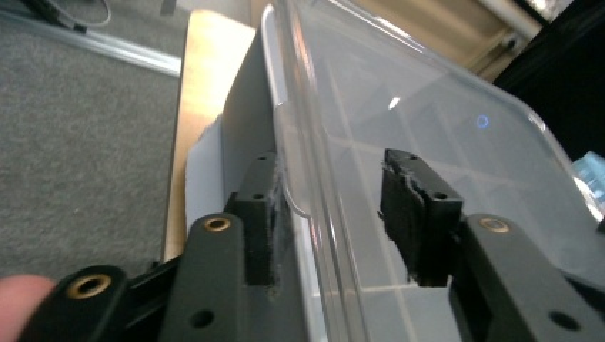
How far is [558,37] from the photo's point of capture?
128.2 centimetres

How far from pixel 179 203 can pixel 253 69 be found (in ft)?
0.303

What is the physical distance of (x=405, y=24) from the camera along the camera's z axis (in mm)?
1548

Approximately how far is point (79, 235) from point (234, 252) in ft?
2.759

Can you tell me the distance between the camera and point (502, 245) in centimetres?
6.4

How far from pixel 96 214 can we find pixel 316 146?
83.7cm

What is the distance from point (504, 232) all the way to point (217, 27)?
0.304 meters

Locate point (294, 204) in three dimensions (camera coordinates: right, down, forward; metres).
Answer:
(-0.002, 0.010, 0.095)

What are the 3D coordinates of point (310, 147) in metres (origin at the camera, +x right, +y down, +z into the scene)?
(0.003, -0.008, 0.110)

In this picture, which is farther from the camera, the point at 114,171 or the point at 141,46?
the point at 141,46

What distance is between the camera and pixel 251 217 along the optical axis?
0.078 m

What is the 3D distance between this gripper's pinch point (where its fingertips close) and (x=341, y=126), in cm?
9.2

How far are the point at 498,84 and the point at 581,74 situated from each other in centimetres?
30.4

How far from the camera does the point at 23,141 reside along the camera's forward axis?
767 millimetres

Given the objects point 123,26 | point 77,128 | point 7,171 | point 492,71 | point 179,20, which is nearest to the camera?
point 7,171

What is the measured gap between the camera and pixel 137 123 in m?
0.953

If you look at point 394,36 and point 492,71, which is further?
point 492,71

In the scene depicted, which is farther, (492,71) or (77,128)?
(492,71)

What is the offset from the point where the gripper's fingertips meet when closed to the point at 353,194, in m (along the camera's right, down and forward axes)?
(0.019, 0.012, 0.065)

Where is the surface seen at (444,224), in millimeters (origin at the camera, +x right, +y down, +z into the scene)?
(36, 13, 78)

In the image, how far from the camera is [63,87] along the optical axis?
891mm

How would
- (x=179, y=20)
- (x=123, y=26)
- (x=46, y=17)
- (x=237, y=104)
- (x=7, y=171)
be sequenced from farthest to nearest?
(x=179, y=20) → (x=123, y=26) → (x=46, y=17) → (x=7, y=171) → (x=237, y=104)

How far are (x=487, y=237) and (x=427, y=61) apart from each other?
7.11 inches

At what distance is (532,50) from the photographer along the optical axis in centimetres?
137.3

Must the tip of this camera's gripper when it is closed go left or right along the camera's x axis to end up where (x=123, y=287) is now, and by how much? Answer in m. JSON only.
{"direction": "left", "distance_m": 0.043}

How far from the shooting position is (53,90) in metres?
0.871

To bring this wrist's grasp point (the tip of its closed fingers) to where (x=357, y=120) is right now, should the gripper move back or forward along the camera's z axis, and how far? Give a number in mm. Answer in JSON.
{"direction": "forward", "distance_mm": 93}
